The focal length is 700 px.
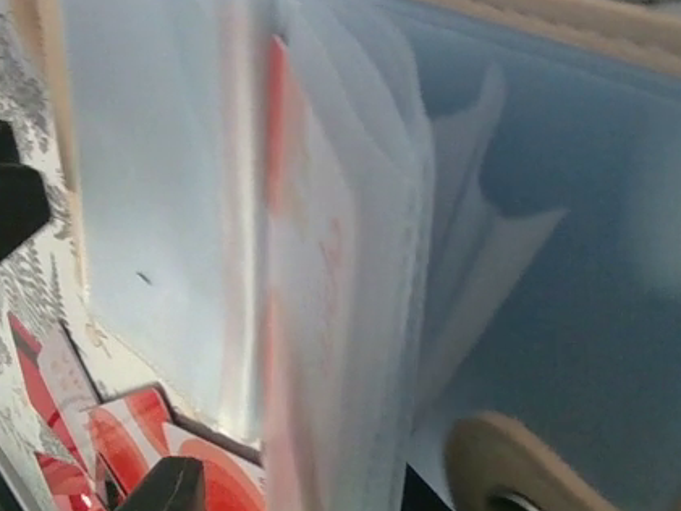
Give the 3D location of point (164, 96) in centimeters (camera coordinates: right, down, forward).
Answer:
(-3.1, -2.8, 12.0)

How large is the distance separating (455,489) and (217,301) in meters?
0.06

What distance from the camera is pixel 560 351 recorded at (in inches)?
3.35

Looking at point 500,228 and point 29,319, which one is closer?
point 500,228

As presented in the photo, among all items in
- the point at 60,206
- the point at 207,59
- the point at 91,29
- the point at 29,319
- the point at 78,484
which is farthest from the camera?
the point at 78,484

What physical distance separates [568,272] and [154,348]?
105mm

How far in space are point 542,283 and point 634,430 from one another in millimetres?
19

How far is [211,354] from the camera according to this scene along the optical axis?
5.53 inches

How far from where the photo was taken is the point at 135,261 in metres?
0.15

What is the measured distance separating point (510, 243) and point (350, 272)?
2.1 cm

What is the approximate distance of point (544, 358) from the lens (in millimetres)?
87

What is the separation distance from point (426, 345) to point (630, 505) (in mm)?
31

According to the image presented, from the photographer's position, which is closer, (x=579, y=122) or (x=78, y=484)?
(x=579, y=122)

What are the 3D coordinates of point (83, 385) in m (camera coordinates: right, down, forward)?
(-0.092, 0.047, 0.242)

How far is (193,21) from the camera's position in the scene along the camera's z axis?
0.352 ft

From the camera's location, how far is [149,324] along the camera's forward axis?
0.16 m

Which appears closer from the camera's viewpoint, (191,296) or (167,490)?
(167,490)

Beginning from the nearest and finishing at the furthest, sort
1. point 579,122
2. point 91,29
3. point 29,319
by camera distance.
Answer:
point 579,122, point 91,29, point 29,319

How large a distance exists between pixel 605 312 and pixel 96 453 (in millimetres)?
222

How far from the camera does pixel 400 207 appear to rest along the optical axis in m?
0.08

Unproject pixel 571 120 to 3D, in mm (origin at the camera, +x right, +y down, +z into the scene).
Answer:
(24, -14, 75)

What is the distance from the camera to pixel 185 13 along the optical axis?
108 mm

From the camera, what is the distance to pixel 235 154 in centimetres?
11.2
